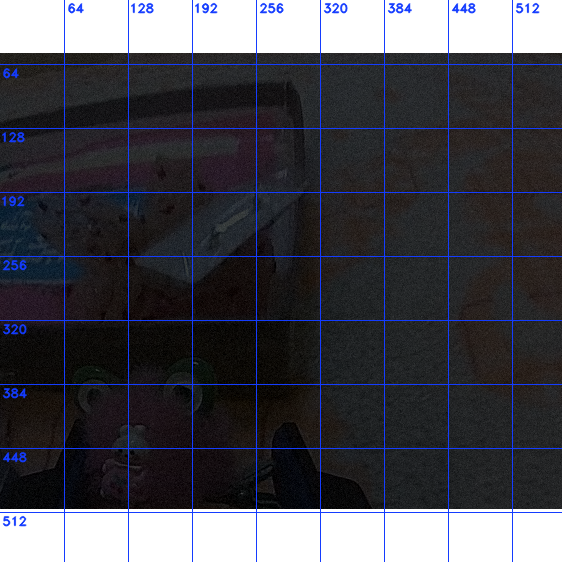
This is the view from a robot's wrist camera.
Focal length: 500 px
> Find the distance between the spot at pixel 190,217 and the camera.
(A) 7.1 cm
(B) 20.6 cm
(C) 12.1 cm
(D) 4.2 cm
B
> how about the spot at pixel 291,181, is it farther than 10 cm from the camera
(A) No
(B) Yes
B
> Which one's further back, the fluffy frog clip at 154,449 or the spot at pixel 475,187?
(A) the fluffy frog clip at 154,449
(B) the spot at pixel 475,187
B
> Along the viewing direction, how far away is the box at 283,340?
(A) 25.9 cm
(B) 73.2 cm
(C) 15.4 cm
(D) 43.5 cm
C
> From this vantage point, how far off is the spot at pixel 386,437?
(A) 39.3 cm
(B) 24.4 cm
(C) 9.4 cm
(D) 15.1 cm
D
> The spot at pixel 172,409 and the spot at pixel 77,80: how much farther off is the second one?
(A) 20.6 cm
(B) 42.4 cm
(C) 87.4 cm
B
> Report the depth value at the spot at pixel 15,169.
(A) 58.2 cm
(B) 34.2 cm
B
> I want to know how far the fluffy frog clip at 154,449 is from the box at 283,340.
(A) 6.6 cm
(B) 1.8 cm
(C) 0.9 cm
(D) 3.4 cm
A
